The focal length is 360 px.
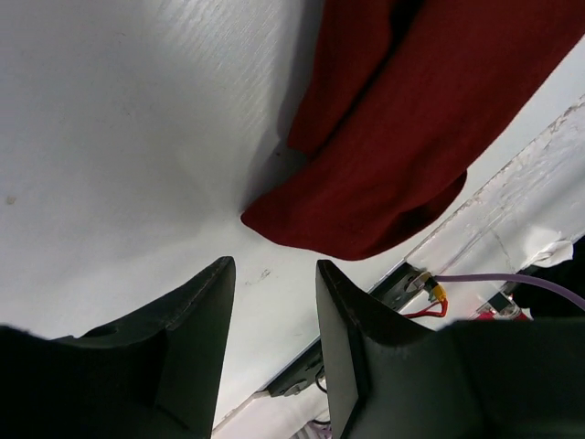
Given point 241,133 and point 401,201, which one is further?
point 401,201

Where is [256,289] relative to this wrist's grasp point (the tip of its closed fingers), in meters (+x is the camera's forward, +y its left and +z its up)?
(0.069, 0.015, -0.022)

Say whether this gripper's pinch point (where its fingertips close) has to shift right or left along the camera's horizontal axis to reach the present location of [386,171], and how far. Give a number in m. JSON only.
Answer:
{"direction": "right", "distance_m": 0.048}

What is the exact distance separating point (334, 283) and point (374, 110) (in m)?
0.058

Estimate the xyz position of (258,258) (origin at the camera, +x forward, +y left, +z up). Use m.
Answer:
(0.196, 0.017, -0.018)

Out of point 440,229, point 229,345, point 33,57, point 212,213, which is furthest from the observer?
point 440,229

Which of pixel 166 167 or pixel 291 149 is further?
pixel 291 149

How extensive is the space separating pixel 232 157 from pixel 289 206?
0.097 feet

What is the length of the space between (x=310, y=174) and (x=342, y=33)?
0.160 ft

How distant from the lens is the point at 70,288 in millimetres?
144

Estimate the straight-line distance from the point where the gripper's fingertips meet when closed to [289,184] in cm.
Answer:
3.5

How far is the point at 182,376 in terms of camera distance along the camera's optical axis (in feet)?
0.244

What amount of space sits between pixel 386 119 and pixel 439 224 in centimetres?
19.5

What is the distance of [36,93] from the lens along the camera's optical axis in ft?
0.301

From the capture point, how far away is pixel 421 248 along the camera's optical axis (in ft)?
1.008

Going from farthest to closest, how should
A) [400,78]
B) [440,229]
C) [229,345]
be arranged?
[440,229], [229,345], [400,78]

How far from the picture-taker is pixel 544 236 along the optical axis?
52.3 cm

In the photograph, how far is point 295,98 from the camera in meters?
0.134

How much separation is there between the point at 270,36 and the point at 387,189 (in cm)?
8.7

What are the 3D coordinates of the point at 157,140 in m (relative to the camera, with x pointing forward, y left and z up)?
(0.118, 0.044, 0.028)

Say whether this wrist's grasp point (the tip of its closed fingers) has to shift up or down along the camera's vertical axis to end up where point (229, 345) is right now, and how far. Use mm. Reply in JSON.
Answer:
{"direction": "down", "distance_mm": 69}

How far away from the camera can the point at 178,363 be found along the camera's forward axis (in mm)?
72

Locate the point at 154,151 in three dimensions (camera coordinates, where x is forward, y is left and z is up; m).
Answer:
(0.120, 0.045, 0.025)

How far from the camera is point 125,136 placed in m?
0.112

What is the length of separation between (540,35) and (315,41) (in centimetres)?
10.1

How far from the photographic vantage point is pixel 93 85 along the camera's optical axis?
97 millimetres

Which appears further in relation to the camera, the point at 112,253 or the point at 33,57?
the point at 112,253
